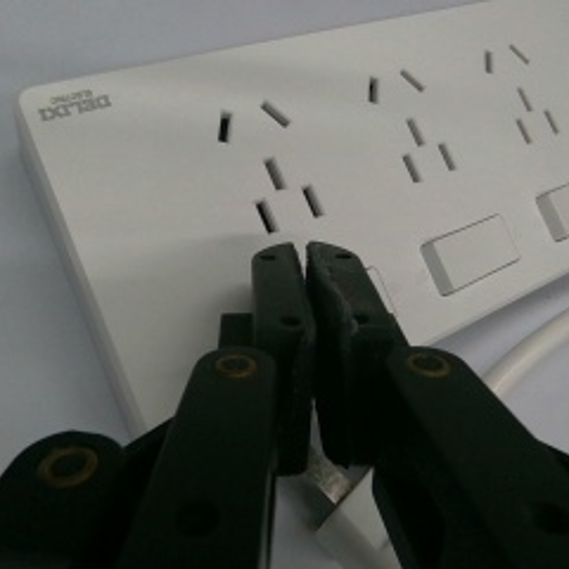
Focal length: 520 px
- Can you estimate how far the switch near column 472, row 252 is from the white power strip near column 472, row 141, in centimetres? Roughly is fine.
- Straight line: 3 centimetres.
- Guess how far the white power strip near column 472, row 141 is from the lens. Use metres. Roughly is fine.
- Estimated at 0.14 metres.
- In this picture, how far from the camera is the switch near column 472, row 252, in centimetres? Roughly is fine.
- Approximately 13 centimetres.
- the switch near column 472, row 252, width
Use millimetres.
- My estimate is 13 millimetres.
